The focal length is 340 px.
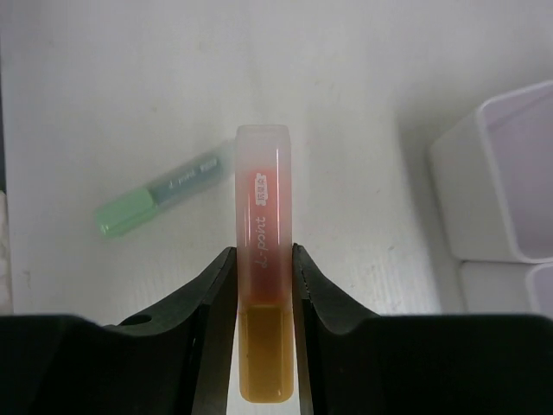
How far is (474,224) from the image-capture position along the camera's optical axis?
0.215m

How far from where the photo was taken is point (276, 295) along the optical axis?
13.5 cm

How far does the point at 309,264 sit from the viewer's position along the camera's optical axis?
11.9cm

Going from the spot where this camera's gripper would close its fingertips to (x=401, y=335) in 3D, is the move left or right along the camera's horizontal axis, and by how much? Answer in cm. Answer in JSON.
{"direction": "right", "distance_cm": 1.7}

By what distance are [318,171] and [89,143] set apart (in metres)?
0.175

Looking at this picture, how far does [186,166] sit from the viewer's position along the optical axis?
25.6 cm

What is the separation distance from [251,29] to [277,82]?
5.0cm

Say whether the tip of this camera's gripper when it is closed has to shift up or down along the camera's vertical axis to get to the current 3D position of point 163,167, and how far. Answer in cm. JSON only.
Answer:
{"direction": "up", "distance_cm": 5.1}

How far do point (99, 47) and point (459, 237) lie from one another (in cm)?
30.8

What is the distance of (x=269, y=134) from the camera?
136 millimetres

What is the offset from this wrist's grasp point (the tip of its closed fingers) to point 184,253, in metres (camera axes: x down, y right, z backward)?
(0.013, -0.063, -0.099)

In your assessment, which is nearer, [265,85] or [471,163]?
[471,163]

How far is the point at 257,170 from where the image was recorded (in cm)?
13.5

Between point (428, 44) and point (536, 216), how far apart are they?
15.6 cm

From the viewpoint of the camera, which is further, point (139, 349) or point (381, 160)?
point (381, 160)

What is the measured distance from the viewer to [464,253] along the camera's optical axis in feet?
0.772

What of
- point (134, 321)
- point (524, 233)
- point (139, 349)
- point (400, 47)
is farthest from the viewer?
point (400, 47)

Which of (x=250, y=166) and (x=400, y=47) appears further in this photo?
(x=400, y=47)

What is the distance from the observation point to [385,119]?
26.5 cm

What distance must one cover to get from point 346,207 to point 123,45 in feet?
0.711

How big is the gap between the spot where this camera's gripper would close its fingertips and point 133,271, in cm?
14.1

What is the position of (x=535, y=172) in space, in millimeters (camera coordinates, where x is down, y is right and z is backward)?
(-24, 164, -215)

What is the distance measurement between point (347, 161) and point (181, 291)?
0.193 metres

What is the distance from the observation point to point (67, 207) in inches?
9.89

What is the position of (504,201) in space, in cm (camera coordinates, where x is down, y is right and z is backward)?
(-0.4, 12.4, -18.6)

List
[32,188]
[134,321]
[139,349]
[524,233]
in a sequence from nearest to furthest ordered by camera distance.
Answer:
[139,349], [134,321], [524,233], [32,188]

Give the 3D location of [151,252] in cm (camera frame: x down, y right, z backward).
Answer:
(3.1, -9.2, -24.8)
